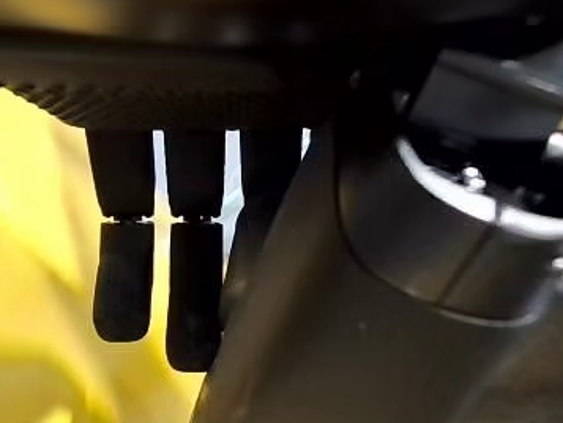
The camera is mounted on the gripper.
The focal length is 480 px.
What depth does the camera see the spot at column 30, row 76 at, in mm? 61
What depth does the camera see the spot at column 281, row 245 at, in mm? 61
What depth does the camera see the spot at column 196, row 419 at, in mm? 81
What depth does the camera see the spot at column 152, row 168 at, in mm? 123
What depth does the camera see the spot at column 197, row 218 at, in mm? 124
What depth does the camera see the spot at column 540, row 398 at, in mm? 74
